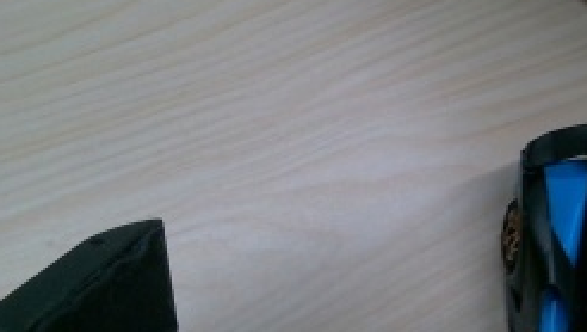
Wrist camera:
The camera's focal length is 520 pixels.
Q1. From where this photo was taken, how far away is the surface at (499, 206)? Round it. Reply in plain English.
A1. The surface at (499, 206) appears at a camera distance of 0.18 m.

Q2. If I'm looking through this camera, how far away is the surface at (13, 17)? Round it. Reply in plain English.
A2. The surface at (13, 17) sits 0.24 m from the camera.

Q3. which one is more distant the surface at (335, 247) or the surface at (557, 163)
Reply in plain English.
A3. Of the surface at (335, 247) and the surface at (557, 163), the one farther from the camera is the surface at (335, 247).

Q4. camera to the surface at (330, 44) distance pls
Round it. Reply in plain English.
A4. Relative to the camera, the surface at (330, 44) sits at a depth of 0.22 m.

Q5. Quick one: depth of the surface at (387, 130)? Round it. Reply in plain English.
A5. The estimated depth of the surface at (387, 130) from the camera is 0.20 m.

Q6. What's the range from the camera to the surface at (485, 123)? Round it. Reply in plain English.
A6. From the viewpoint of this photo, the surface at (485, 123) is 0.19 m away.

